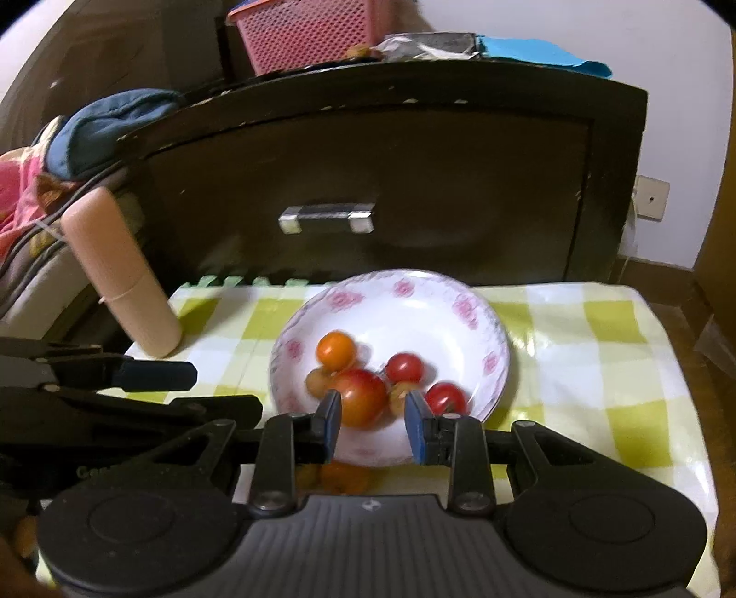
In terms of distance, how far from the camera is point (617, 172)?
0.685 ft

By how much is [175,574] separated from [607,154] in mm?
324

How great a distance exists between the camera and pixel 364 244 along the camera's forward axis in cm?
33.5

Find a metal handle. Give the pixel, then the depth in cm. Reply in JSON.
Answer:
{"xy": [326, 215], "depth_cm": 30.2}

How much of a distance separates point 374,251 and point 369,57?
21.9 centimetres

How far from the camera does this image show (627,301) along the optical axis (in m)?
0.269

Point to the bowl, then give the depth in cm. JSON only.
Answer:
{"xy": [376, 448], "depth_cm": 22.5}

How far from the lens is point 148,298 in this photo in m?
0.290

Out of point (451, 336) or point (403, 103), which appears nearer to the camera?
point (403, 103)

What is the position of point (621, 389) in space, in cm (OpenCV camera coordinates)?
(20.4, 5.6, 22.1)

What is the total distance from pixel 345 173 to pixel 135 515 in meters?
0.294

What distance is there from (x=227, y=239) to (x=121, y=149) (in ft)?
0.651

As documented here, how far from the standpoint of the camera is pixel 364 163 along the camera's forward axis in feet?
0.902

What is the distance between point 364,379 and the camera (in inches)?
9.07

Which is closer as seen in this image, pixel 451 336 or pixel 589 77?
pixel 589 77

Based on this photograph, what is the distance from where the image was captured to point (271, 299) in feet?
1.218

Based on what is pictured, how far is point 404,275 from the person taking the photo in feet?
1.043

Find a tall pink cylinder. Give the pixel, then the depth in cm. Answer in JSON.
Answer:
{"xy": [122, 272], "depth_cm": 25.6}

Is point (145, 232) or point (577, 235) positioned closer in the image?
point (577, 235)

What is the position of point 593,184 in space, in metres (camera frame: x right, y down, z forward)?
(0.184, -0.113, 0.225)
